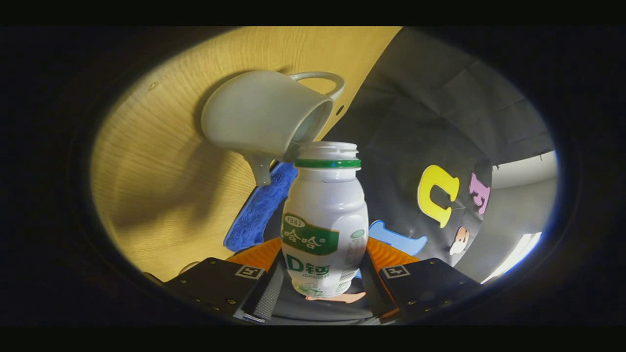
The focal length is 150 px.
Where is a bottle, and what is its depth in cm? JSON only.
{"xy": [324, 210], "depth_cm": 7.8}
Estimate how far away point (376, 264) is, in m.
0.081
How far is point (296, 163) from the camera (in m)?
0.087
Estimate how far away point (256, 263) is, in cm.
8.5
